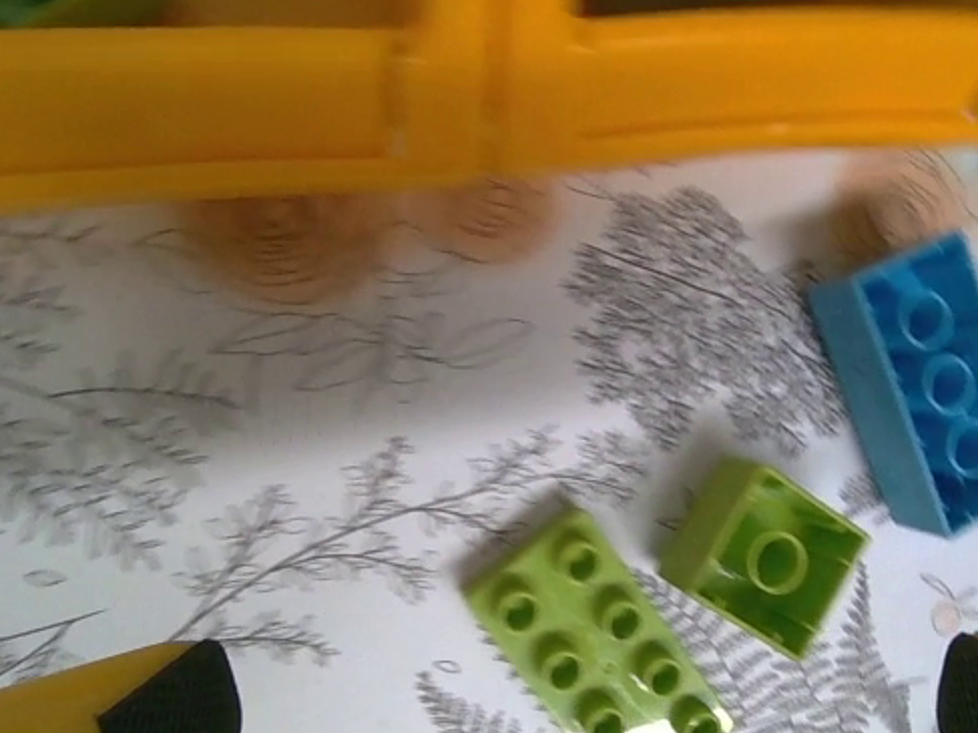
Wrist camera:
**Two claims: the lime green lego near (561, 607) is to the left of the blue brick near (906, 326), or the lime green lego near (561, 607) is to the right of the blue brick near (906, 326), from the camera's view. Which direction appears in the false claim: left or right?**
right

**If motion from the lime green lego near (561, 607)'s position to the blue brick near (906, 326)'s position continued one more equal step, would it end up to the left or right of the blue brick near (906, 326)?**
right

**If you rotated this photo by 180 degrees, would the lime green lego near (561, 607) be the higher of the two, compared with the blue brick near (906, 326)?**
yes

**If the items were numbered upward starting from the bottom of the picture, which of the blue brick near (906, 326) or the lime green lego near (561, 607) gets the smaller number?**
the lime green lego

